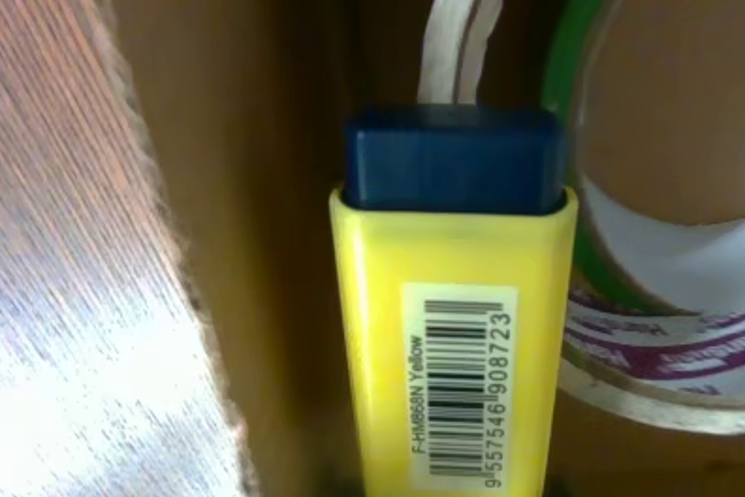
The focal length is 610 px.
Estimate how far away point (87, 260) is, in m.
0.169
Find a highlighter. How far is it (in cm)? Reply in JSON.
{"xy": [452, 208], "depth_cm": 6.2}
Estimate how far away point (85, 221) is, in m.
0.163
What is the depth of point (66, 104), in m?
0.149
